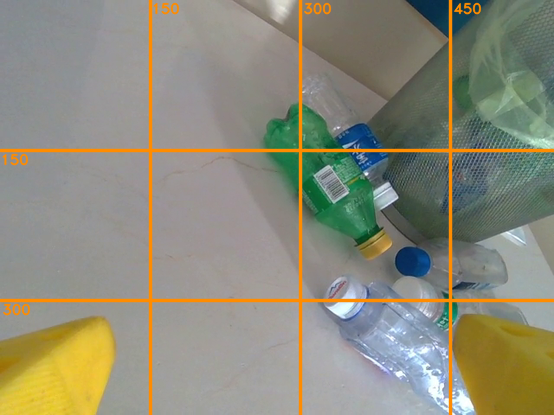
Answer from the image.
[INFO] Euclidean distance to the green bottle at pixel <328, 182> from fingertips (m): 0.216
